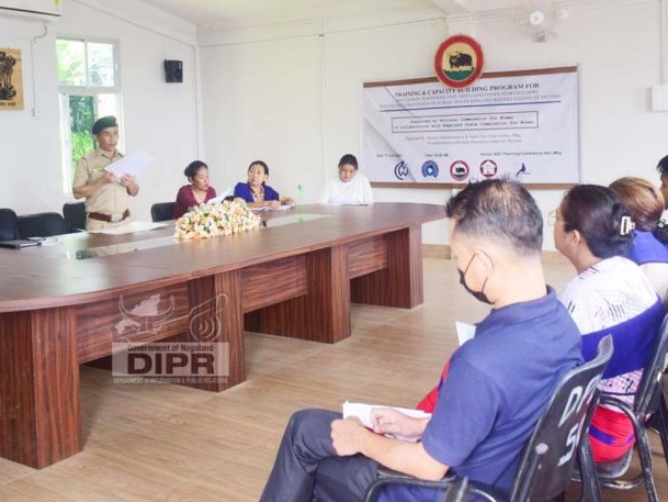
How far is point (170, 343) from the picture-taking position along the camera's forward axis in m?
4.02

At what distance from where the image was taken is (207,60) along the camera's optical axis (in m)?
9.24

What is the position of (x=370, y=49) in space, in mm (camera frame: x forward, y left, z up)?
(8201, -358, 1997)

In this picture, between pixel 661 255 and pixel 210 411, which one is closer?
pixel 661 255

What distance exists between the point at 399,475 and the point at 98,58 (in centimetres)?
732

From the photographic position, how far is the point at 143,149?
8.43 m

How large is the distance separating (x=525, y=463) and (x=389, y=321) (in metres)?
3.84

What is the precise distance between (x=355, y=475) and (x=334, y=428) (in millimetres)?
112

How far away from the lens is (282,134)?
8897mm

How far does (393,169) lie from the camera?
8.24m

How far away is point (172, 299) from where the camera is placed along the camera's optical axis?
3764 millimetres

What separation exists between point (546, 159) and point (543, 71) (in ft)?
2.52

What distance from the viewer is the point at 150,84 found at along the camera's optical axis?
860 centimetres

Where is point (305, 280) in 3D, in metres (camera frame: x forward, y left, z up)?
(4.86, 0.17, -0.18)

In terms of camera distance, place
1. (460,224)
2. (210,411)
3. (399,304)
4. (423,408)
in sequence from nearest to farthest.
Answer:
(460,224) → (423,408) → (210,411) → (399,304)

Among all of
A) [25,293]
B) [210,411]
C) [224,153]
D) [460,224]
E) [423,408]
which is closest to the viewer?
[460,224]

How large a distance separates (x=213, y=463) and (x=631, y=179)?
71.0 inches

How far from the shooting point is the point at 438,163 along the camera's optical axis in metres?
7.94

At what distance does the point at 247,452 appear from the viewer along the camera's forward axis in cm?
315

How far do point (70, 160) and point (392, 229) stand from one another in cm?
426

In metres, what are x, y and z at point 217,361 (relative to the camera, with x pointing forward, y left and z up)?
(3.94, 0.56, -0.53)

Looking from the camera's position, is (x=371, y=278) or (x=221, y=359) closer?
(x=221, y=359)

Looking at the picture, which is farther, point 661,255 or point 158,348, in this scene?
point 158,348
